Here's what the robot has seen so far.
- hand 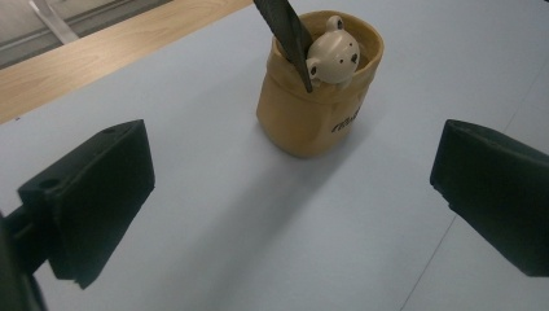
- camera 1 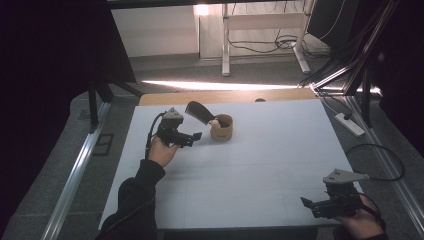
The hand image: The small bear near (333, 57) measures 1 inch across.
